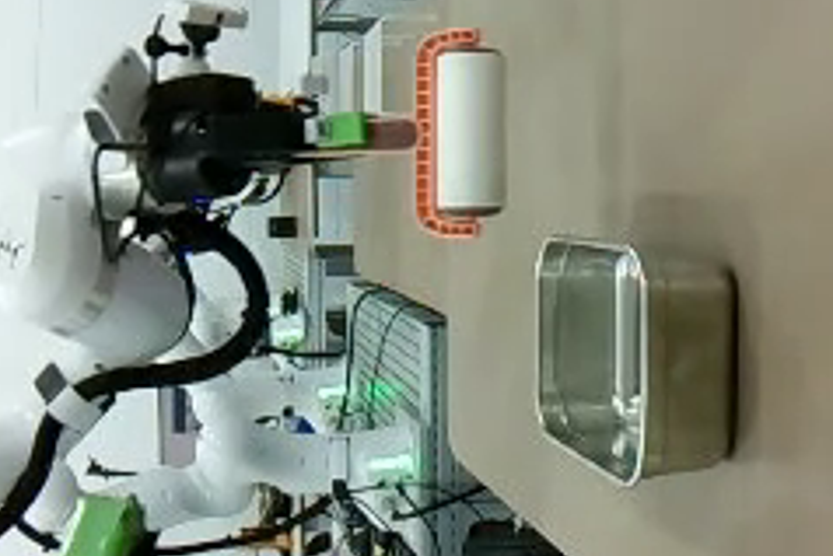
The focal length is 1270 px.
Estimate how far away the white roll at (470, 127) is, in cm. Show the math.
Real size ≈ 10.4 cm
Endpoints: (470, 50), (470, 215)
Size in pixels = 215 - 50 = 165 px
Distance from the camera = focal length × real size / size in pixels = 1270 × 10.4 / 165 = 80.0 cm
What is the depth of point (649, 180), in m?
0.77
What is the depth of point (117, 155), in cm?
88.3
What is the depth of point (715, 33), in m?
0.68
